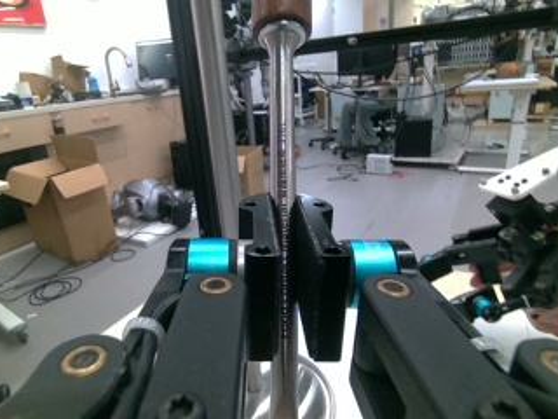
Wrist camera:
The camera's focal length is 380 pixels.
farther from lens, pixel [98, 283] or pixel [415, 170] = pixel [415, 170]
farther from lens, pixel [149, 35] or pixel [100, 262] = pixel [149, 35]
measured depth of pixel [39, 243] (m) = 2.17
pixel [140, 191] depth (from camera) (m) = 2.43
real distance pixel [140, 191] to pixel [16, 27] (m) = 1.50
